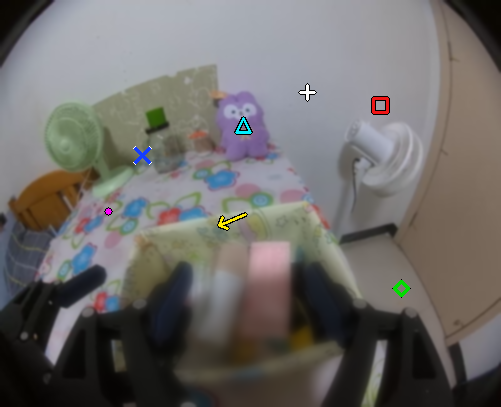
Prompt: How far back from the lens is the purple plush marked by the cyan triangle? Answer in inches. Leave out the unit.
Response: 18.7

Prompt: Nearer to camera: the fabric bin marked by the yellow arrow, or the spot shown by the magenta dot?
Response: fabric bin marked by the yellow arrow

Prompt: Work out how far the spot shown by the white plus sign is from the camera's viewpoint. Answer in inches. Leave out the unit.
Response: 20.8

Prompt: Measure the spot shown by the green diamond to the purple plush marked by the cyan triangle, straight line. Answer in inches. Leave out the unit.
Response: 47.0

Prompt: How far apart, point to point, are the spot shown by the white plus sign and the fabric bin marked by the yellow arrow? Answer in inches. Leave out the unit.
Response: 22.9

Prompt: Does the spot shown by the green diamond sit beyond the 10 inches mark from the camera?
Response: Yes

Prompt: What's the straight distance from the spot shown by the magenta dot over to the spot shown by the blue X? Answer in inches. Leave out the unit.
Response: 11.1

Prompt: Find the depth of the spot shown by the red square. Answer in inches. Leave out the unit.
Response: 21.8

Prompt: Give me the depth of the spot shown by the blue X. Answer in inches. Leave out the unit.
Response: 23.5

